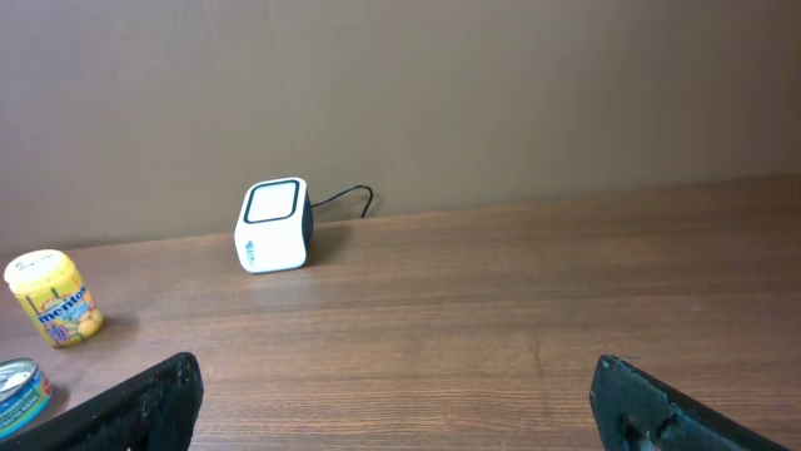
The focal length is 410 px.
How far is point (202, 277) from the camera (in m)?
0.551
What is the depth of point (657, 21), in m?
0.507
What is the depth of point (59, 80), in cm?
61.1
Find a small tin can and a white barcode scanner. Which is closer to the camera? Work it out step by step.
Small tin can: at (26, 388), depth ≈ 35.1 cm
White barcode scanner: at (277, 221), depth ≈ 52.0 cm
Comparison: 35.1 < 52.0
Answer: small tin can
